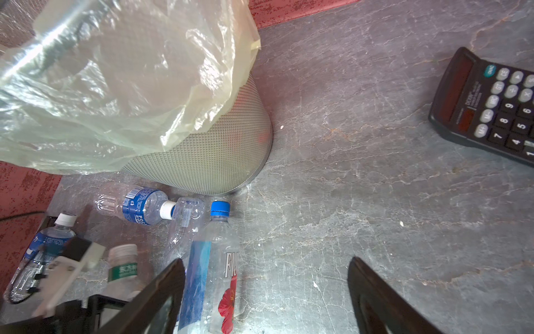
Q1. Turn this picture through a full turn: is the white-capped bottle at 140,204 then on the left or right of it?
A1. left

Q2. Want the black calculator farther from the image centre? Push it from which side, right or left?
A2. left

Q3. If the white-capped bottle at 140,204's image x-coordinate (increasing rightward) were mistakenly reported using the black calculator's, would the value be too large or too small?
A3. too large

